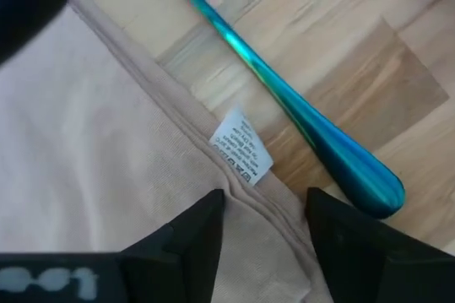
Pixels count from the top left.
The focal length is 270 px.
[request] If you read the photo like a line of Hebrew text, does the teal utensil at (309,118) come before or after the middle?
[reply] before
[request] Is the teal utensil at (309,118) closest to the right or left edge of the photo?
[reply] right
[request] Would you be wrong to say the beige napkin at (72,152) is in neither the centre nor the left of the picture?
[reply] yes
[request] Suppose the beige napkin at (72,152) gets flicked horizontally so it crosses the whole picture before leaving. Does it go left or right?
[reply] right
